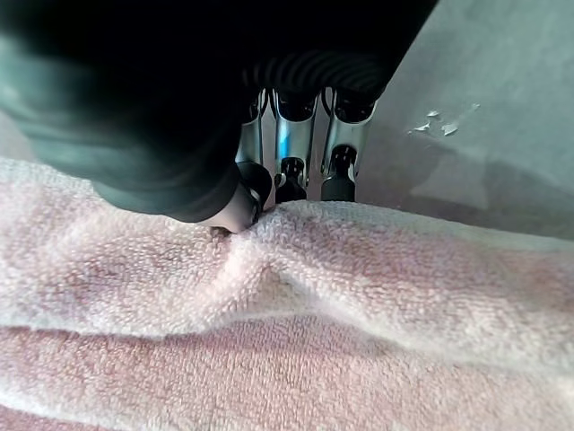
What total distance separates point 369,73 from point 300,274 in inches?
2.51

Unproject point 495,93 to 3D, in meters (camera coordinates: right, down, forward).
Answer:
(0.100, -0.060, 0.127)

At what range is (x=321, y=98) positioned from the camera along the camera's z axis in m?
0.125

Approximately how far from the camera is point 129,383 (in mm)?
105

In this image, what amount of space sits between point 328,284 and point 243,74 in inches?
2.74

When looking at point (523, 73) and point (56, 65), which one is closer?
point (56, 65)

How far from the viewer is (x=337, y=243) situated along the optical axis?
10.1 centimetres

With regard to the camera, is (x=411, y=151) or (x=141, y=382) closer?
(x=141, y=382)

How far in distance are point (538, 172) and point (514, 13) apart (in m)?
0.081

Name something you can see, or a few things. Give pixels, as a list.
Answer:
- towel [296, 295]

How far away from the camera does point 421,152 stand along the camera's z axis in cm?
14.4

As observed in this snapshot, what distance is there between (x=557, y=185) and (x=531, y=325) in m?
0.095

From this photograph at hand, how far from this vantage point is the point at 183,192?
2.68 inches

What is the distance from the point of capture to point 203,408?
0.111m

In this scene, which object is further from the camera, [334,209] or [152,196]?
[334,209]

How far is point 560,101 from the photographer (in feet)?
0.416

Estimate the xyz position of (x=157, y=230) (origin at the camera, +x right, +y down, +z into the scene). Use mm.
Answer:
(-40, 1, 97)

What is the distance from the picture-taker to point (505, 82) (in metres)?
0.124
